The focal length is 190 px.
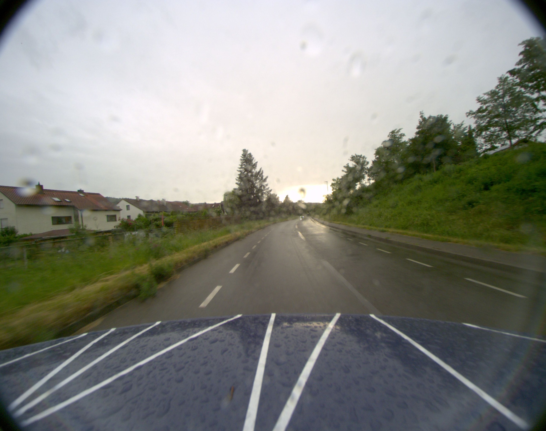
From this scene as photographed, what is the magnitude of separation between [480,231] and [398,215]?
313 inches

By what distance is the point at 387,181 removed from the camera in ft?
102

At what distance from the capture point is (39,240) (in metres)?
21.9

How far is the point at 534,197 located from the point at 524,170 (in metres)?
2.64

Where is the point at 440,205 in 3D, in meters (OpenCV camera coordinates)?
(11.22, -0.84, 12.95)

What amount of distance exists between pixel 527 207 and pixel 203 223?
74.2ft

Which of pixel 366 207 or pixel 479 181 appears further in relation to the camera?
pixel 366 207

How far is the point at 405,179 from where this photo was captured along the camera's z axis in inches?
1089

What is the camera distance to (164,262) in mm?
6289

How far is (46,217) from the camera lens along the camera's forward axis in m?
28.1

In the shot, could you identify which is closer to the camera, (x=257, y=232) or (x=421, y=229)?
(x=421, y=229)

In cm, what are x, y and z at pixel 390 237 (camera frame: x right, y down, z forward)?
(687, 119, 1137)

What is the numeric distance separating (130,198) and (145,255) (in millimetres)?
51468

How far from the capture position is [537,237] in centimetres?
681

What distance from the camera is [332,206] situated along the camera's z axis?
207ft

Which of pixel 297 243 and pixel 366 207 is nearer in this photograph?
pixel 297 243

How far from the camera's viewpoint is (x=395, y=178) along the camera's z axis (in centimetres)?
2825

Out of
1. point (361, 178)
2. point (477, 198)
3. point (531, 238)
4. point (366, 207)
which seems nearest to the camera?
point (531, 238)

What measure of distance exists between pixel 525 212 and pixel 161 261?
585 inches

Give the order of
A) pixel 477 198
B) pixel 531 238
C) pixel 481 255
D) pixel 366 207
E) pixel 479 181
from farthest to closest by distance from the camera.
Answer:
pixel 366 207 > pixel 479 181 > pixel 477 198 > pixel 531 238 > pixel 481 255

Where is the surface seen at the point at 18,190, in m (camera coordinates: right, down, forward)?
(-36.62, -3.85, 27.44)

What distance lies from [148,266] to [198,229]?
11.1 m

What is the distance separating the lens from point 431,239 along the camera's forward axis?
30.8 ft
